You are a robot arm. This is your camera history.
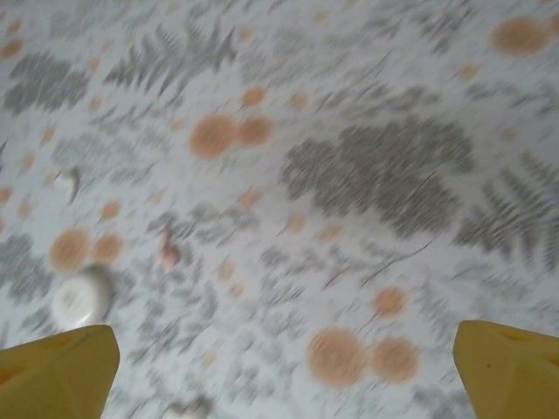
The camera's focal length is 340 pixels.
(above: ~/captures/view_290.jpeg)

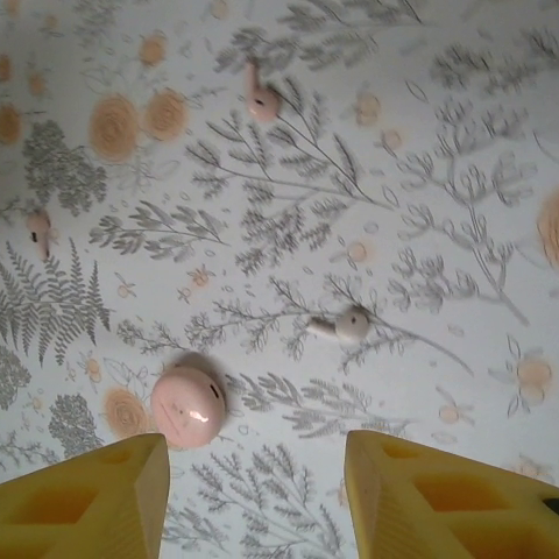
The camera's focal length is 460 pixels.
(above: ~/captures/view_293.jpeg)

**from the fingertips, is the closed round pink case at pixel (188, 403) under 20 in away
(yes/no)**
Yes.

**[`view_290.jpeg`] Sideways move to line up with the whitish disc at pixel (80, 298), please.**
Left: 6.7 in.

